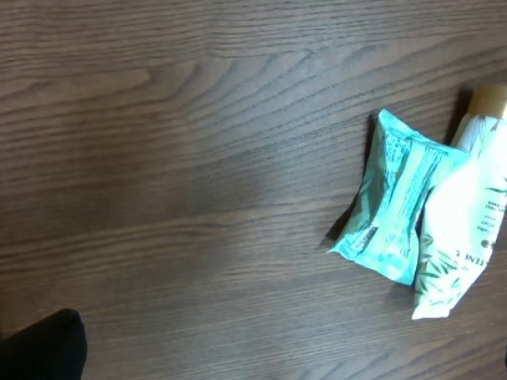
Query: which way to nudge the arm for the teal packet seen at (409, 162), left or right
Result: right
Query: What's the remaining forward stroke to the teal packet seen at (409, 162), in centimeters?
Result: 23
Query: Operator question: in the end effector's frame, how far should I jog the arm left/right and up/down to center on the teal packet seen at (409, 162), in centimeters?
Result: right: 9; down: 5
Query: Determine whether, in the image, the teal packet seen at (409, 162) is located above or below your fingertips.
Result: above
